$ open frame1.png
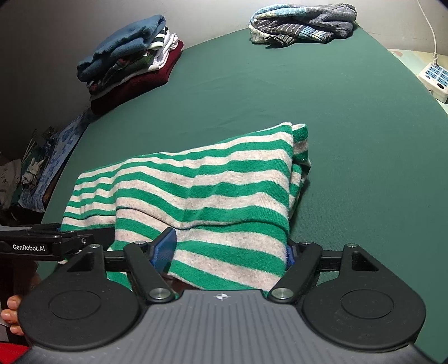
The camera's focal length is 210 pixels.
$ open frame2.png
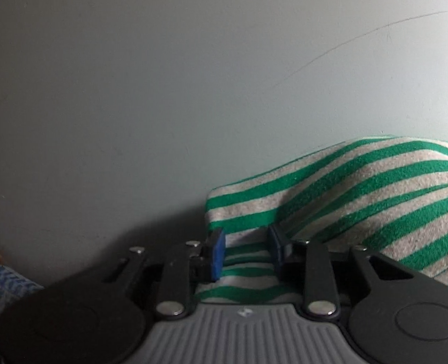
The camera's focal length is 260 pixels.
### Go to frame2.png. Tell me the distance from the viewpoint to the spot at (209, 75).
Approx. 0.156 meters

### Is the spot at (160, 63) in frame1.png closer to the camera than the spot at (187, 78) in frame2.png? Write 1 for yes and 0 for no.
0

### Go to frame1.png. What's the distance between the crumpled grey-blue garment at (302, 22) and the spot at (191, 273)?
Approx. 0.467 meters

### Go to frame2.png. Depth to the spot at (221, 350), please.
Approx. 0.050 meters

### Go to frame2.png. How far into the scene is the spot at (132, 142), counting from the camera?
Approx. 0.189 meters

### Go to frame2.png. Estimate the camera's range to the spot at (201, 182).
Approx. 0.205 meters

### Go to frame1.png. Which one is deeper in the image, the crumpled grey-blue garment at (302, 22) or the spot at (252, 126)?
The crumpled grey-blue garment at (302, 22)

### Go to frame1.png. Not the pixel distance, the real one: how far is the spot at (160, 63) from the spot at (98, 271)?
Approx. 0.483 meters

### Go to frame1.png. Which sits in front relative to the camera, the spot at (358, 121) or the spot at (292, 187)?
The spot at (292, 187)

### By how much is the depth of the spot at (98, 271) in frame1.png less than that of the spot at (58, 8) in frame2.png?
0.066 meters

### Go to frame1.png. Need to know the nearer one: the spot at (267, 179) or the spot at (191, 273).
The spot at (191, 273)

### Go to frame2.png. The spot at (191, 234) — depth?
Approx. 0.237 meters

